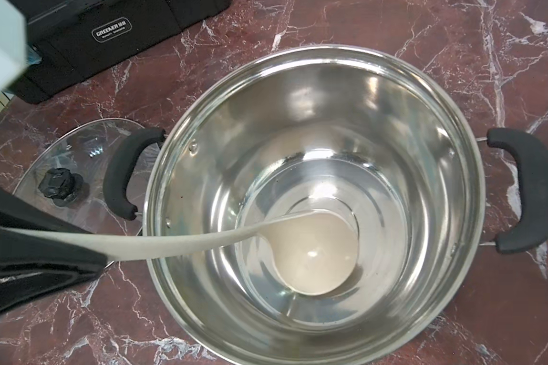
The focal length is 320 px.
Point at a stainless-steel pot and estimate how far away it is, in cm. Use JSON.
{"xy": [333, 128], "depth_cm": 34.0}
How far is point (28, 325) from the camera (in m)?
0.384
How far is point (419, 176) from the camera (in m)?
0.282
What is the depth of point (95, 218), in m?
0.427
